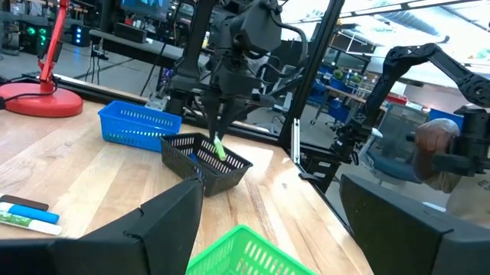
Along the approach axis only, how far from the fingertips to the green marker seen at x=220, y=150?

32.6 centimetres

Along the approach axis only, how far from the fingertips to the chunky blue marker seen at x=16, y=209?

13.1 centimetres

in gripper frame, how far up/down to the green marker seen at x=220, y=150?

down by 11.8 centimetres

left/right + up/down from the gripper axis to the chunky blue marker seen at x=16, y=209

left by 26.6 centimetres / down by 11.0 centimetres

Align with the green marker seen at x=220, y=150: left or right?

left

